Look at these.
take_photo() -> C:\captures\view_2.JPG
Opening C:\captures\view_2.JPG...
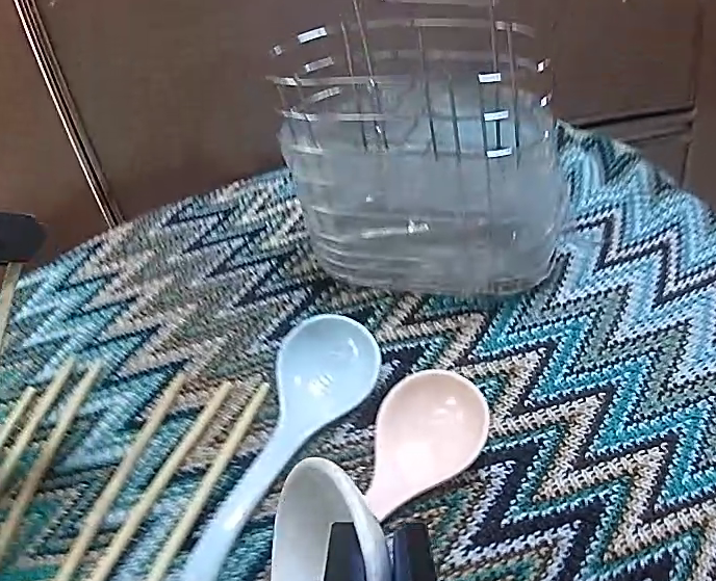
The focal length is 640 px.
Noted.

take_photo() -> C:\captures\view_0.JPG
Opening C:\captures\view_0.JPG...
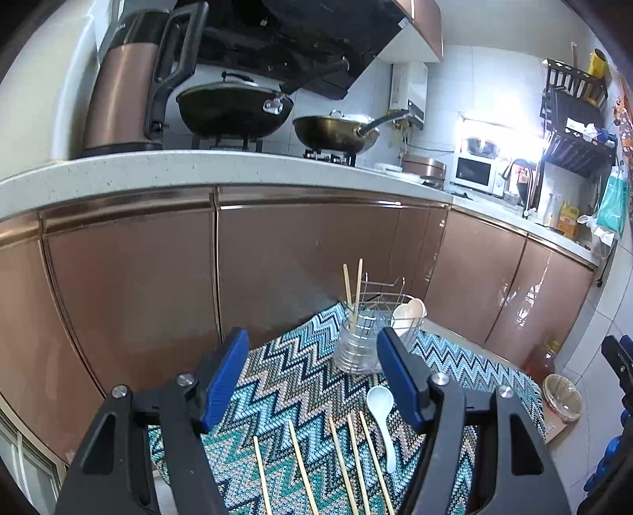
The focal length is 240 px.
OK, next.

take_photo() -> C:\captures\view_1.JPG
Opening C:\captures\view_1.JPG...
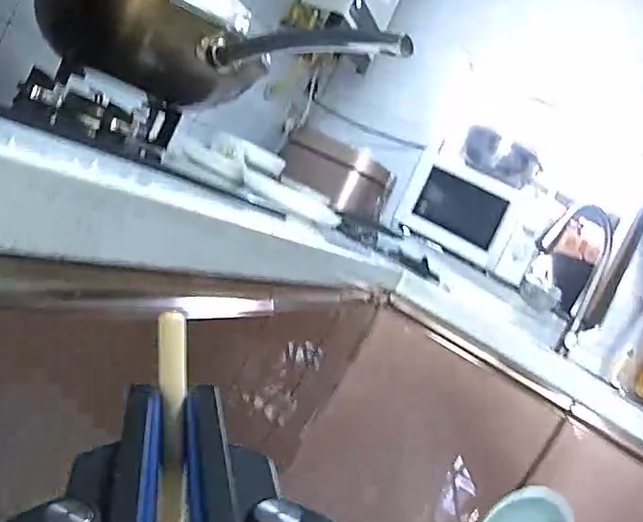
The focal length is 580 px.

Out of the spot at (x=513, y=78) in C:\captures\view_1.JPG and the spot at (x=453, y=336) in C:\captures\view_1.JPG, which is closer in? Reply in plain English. Closer: the spot at (x=453, y=336) in C:\captures\view_1.JPG
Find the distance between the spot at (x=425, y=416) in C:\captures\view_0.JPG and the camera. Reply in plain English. I'd estimate 6.6 centimeters.
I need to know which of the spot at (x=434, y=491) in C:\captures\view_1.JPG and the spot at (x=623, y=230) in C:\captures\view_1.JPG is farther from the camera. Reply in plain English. The spot at (x=623, y=230) in C:\captures\view_1.JPG, by depth.
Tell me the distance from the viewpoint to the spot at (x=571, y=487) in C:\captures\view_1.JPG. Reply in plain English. The depth is 103.0 centimeters.
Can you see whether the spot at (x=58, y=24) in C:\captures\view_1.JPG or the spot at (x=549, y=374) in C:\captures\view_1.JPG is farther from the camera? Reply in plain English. the spot at (x=549, y=374) in C:\captures\view_1.JPG
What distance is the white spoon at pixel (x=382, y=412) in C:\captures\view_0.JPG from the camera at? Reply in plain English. Approximately 32.0 centimeters.
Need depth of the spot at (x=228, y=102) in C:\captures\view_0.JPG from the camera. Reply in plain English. Approximately 43.2 centimeters.
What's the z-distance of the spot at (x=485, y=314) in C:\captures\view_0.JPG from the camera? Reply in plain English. 102.9 centimeters.
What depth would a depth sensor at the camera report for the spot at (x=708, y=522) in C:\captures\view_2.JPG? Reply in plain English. Approximately 22.6 centimeters.
